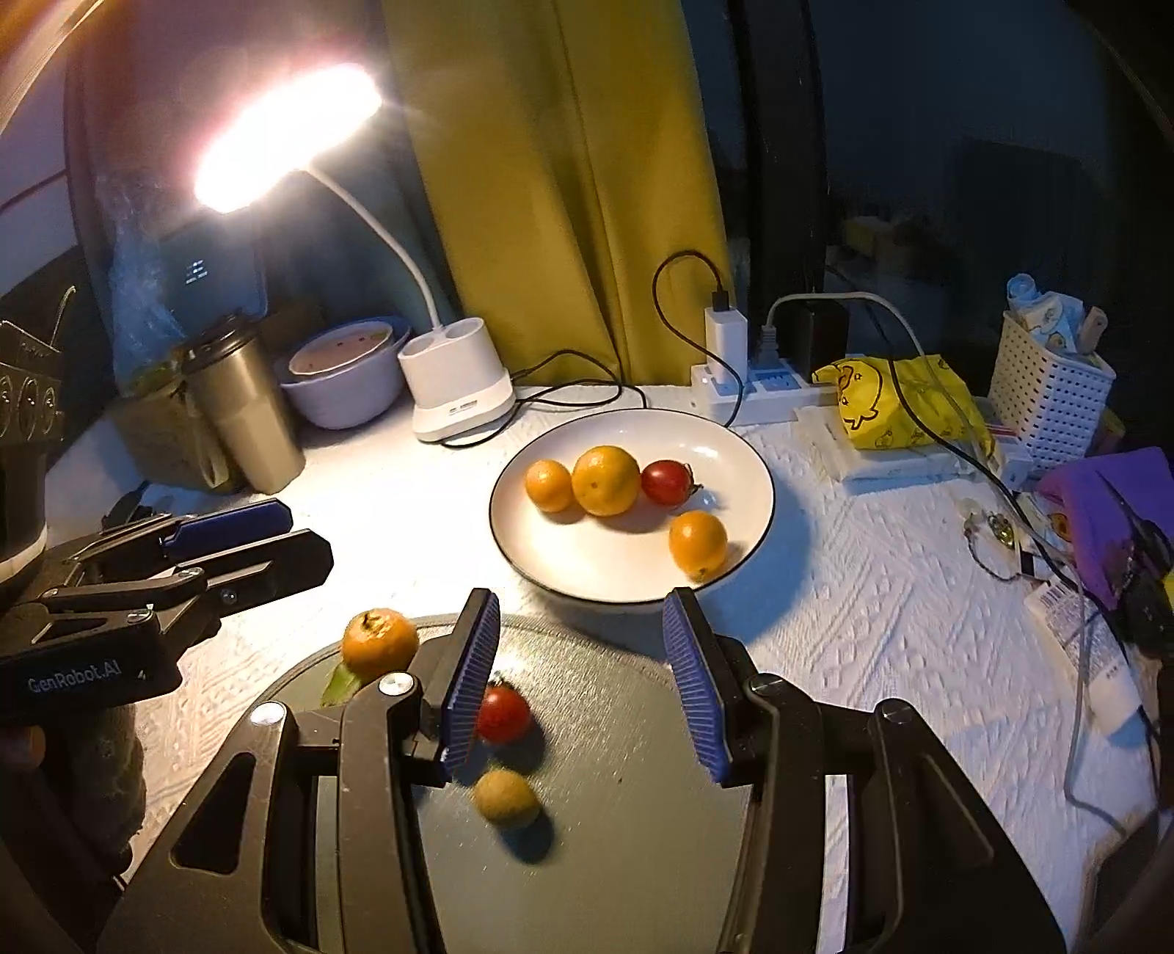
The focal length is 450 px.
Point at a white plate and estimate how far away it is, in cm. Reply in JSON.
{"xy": [613, 561], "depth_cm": 26.5}
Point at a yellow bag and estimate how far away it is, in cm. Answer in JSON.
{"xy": [874, 415], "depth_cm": 26.9}
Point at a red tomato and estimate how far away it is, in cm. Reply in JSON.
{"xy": [503, 720], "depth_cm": 17.6}
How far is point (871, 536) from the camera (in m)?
0.249
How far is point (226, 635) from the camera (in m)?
0.244
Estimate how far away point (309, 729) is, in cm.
6.3
